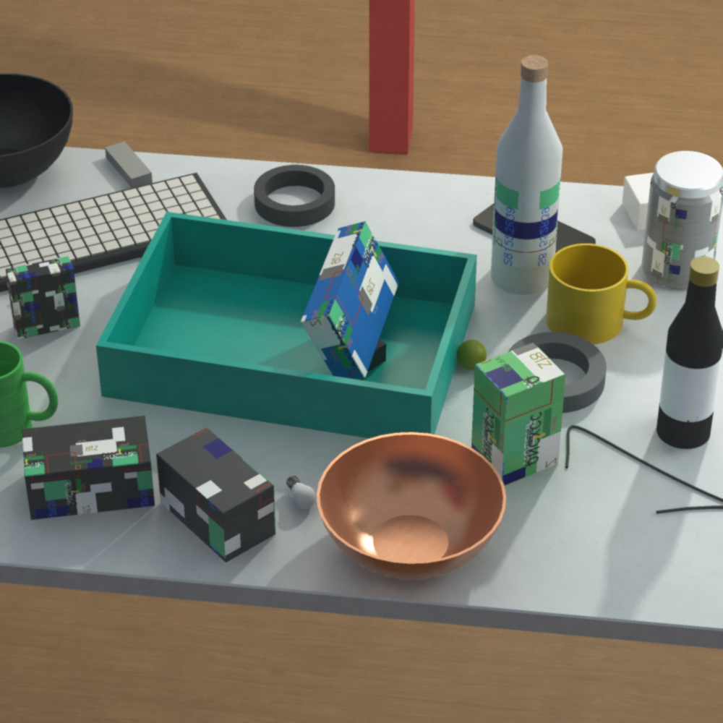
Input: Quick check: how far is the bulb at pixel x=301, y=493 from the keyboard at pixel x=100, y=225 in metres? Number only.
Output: 0.55
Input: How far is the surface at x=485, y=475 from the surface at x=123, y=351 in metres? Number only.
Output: 0.43
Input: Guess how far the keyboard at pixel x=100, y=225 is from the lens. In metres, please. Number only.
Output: 2.56
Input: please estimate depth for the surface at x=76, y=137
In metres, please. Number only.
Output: 3.92
